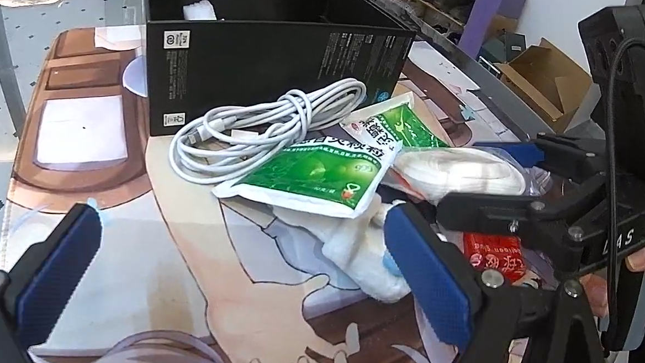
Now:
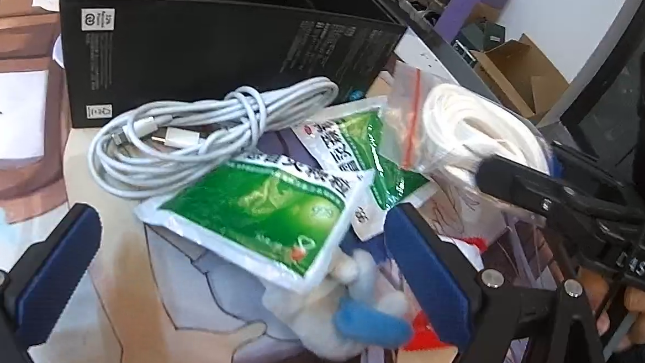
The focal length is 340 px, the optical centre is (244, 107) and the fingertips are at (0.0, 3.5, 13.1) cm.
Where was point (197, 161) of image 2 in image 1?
[262, 146]
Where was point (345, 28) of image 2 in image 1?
[365, 36]
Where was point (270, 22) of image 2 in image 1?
[306, 38]
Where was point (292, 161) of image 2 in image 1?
[336, 139]
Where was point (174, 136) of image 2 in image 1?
[237, 135]
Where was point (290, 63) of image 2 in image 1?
[325, 70]
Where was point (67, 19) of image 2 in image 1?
[152, 40]
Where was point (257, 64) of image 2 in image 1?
[298, 74]
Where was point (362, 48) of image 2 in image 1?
[381, 53]
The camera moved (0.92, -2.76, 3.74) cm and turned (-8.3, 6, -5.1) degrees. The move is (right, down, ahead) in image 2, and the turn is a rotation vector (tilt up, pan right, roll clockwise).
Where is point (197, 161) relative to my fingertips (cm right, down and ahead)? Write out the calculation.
Match in image 1: (262, 146)
Lens distortion: small
Corrected for the turn = (262, 146) rotated by (8.3, -6, 5.1) degrees = (225, 96)
Parallax in y = 96 − 161 = -65 px
Pixels from centre = 96 − 107 = -11 px
Depth = (focal length × move down − pixels from centre × move ahead) ÷ parallax = (340 × (-2.76) − (-11) × 3.74) ÷ (-65) = (-938.4 − (-41.14)) ÷ (-65) = -897.26 ÷ (-65) = 13.8 cm
Right of the camera = (x − centre x) × depth ÷ focal length = (197 − 244) × 13.8 ÷ 340 = -1.9 cm
Down from the camera = (y − centre y) × depth ÷ focal length = (161 − 107) × 13.8 ÷ 340 = 2.2 cm
Offset = (right, down, depth) − fingertips = (-1.9, 2.2, 13.8) − (0.0, 3.5, 13.1) = (-1.9, -1.3, 0.7) cm
Would the fingertips close on that exact spot? maybe
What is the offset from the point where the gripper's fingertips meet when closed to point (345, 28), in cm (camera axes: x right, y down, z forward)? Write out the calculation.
Match in image 1: (365, 36)
Lens distortion: small
Corrected for the turn = (365, 36) rotated by (8.3, -6, 5.1) degrees = (338, -4)
Parallax in y = -4 − 28 = -32 px
Pixels from centre = -4 − 107 = -111 px
Depth = (focal length × move down − pixels from centre × move ahead) ÷ parallax = (340 × (-2.76) − (-111) × 3.74) ÷ (-32) = (-938.4 − (-415.14)) ÷ (-32) = -523.26 ÷ (-32) = 16.4 cm
Right of the camera ≈ 5.1 cm
Down from the camera ≈ -4.0 cm
Offset = (right, down, depth) − fingertips = (5.1, -4.0, 16.4) − (0.0, 3.5, 13.1) = (5.1, -7.5, 3.3) cm
Would the fingertips close on that exact spot? no
